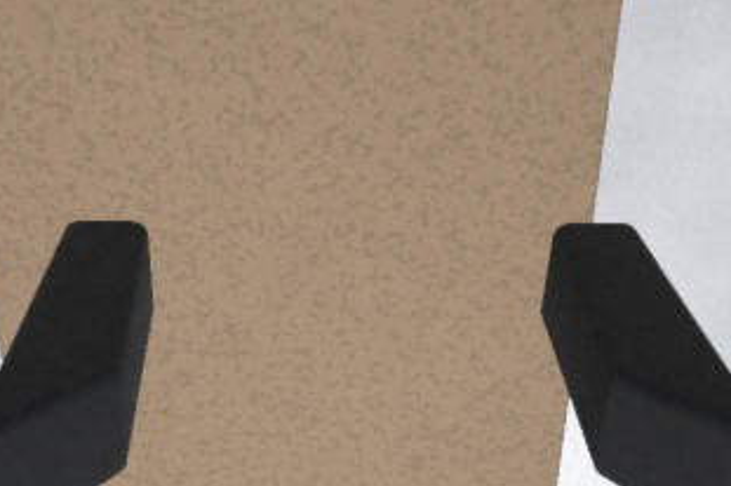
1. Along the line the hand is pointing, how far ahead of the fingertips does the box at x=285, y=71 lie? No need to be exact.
0.04 metres
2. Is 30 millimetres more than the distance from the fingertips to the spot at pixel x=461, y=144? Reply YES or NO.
NO
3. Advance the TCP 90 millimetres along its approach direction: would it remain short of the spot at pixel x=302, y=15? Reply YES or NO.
NO
